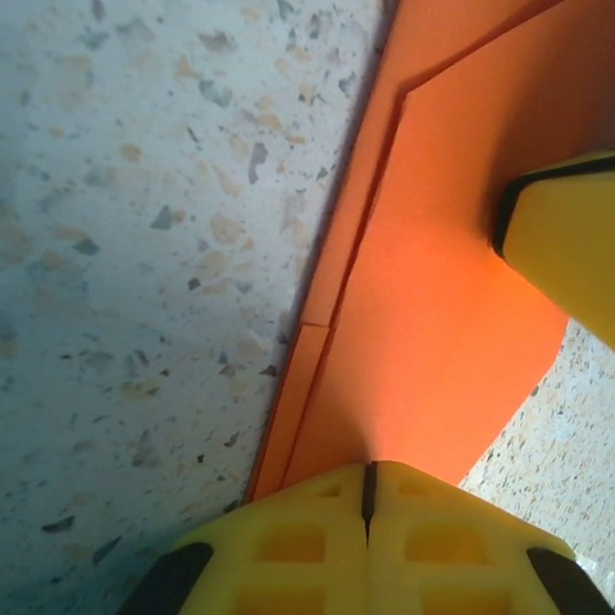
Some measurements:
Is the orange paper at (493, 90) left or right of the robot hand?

right

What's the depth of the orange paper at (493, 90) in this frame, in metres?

0.087 m

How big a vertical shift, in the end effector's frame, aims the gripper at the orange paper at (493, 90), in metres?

0.067 m up

